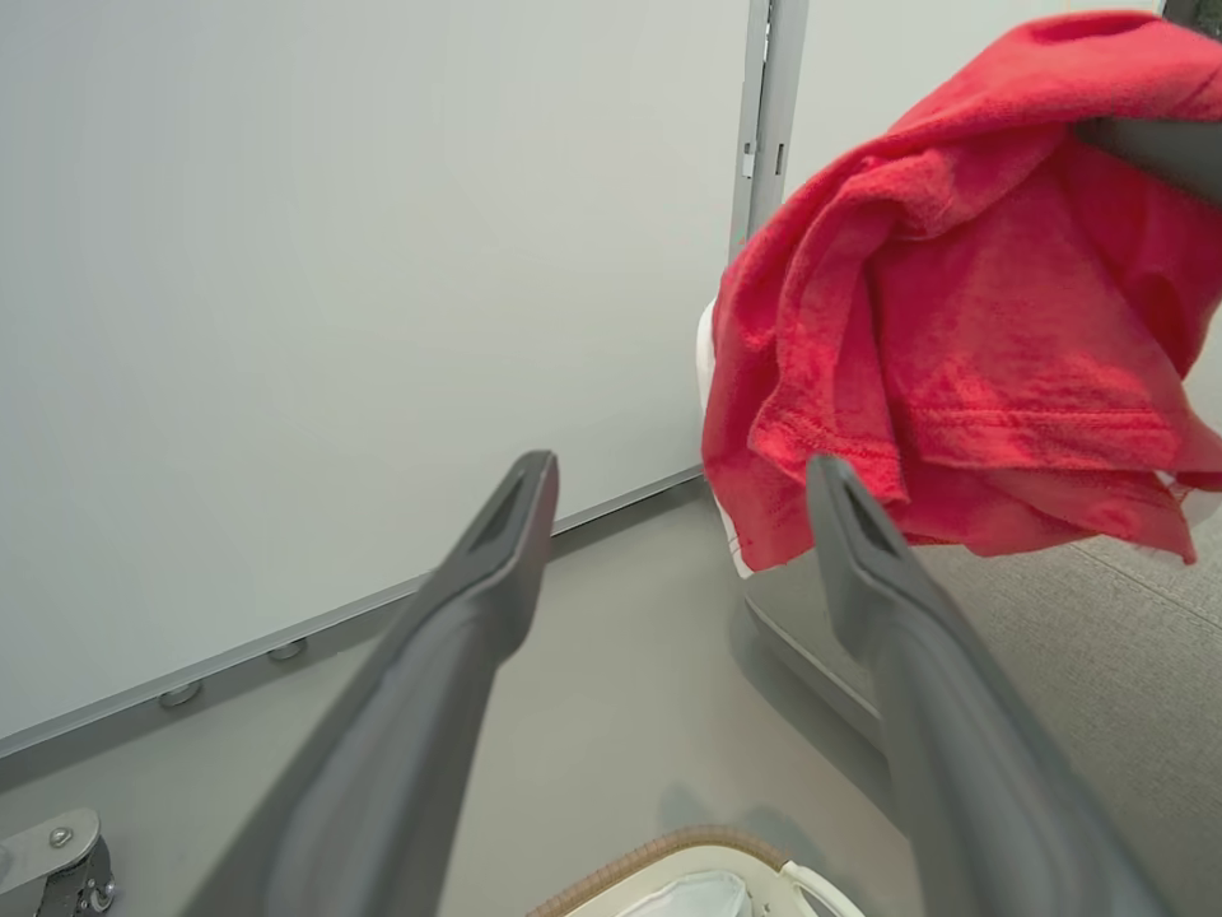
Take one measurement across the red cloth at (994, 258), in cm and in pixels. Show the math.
Actual span ≈ 14.8 cm
Edge pixels: (991, 47), (1000, 553)
Apparent span = sqrt((1000 - 991)^2 + (553 - 47)^2) = 506 px
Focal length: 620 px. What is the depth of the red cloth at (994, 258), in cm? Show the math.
Distance = focal length * actual span / apparent span = 620 * 14.8 / 506 = 18.1 cm
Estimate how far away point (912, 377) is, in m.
0.189
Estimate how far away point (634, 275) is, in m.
0.684
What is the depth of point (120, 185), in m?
0.393
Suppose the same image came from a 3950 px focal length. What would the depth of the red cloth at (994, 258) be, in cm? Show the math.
Distance = focal length * actual span / apparent span = 3950 * 14.8 / 506 = 115.5 cm
